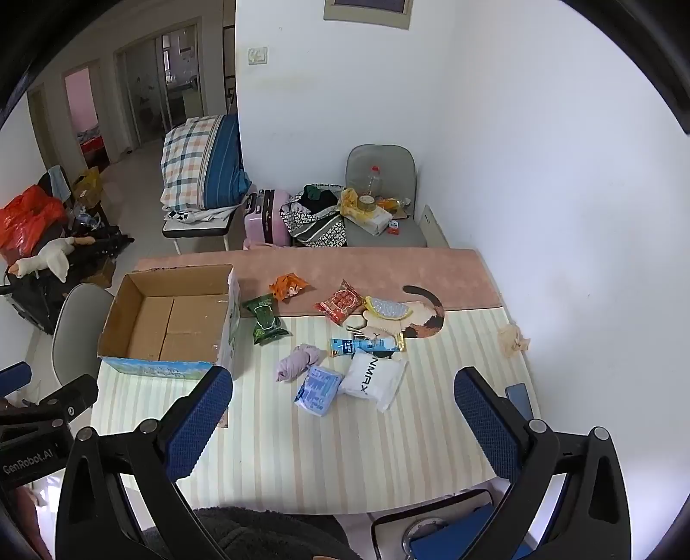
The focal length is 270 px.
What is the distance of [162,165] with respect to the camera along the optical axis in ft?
3.684

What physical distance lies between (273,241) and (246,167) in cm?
45.5

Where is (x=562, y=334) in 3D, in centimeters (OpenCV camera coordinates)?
(52.0, 10.1, 46.3)

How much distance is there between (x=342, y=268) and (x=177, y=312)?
471mm

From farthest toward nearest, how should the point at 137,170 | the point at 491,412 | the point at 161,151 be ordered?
the point at 161,151 → the point at 137,170 → the point at 491,412

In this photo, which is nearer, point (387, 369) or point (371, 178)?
point (387, 369)

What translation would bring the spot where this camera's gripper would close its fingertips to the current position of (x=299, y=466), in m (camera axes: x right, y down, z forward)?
(-0.085, 0.302, 0.300)

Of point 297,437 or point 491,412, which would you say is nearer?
point 491,412

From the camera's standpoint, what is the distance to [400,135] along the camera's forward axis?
3.856ft

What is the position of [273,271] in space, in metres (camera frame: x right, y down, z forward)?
(-0.194, -0.056, 0.717)

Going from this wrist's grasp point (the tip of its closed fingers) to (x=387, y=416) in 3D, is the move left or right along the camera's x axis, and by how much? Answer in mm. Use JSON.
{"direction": "right", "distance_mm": 91}

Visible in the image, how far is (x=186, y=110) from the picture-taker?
2861mm

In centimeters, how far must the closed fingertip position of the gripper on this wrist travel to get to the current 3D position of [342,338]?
49.0

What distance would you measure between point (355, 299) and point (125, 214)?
2.696 metres

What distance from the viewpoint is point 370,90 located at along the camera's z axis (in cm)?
97.8

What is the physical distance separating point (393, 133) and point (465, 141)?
0.463 meters

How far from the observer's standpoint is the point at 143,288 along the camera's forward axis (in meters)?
0.584

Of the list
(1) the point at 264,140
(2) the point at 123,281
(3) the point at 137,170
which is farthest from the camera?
(3) the point at 137,170

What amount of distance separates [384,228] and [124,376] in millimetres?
1229

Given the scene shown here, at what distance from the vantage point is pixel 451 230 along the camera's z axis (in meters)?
1.046

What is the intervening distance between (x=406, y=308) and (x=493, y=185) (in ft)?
1.693

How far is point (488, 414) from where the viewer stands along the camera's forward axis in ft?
0.259

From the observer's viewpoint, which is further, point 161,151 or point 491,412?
point 161,151

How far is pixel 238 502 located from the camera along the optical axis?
363 mm

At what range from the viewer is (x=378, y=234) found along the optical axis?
1.274 metres

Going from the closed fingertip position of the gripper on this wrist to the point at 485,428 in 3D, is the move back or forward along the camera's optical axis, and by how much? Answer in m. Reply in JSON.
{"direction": "back", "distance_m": 0.050}

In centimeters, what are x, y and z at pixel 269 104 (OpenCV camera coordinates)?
(-35.3, -89.7, 100.0)
